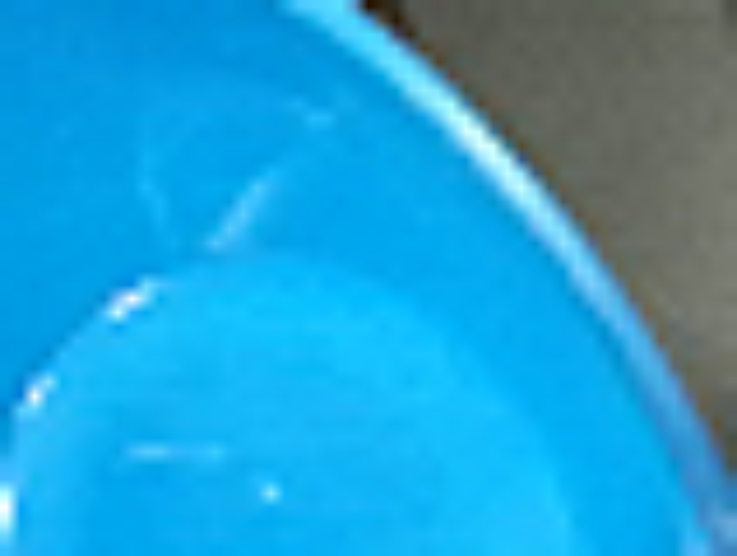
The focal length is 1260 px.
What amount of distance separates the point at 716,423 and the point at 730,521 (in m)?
0.334

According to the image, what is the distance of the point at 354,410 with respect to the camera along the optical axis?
17.3cm

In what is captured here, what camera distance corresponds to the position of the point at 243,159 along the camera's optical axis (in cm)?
16.1

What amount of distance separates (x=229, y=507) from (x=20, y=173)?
0.054 m

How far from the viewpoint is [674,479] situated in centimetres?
11.3

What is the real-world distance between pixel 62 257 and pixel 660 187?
303 millimetres

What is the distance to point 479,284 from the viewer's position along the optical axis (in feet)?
0.493

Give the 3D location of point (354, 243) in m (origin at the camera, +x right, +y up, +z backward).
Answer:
(-0.002, 0.005, -0.164)

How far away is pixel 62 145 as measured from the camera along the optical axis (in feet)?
0.553

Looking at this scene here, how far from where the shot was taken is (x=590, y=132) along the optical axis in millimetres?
460

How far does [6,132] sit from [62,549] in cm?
6.5

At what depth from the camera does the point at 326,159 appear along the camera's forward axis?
0.501ft

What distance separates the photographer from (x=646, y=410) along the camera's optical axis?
11.4 cm

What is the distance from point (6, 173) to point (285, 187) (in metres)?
0.039

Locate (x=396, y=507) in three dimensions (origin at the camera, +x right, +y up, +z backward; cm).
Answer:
(0.4, -3.0, -17.2)

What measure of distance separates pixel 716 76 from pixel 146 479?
1.018ft

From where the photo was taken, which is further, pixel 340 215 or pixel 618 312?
pixel 340 215

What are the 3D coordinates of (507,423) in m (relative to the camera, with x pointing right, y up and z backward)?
(0.018, -0.018, -0.162)

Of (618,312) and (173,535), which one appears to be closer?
(618,312)

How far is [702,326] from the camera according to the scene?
43.4 centimetres
